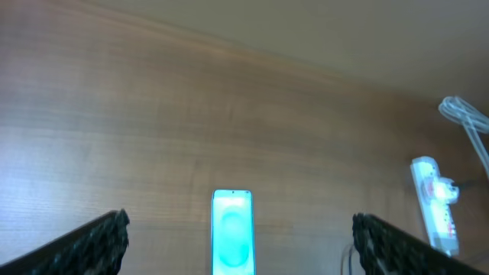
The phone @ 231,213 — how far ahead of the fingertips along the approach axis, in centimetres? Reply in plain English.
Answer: The along-axis distance from the fingertips to the phone @ 231,213 works out to 24.1 centimetres.
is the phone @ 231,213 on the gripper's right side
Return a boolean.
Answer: False
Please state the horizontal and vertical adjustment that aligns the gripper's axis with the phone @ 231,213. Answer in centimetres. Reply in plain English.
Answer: The in-plane displacement from the gripper axis to the phone @ 231,213 amounts to 2.1 centimetres to the left and 21.9 centimetres down.
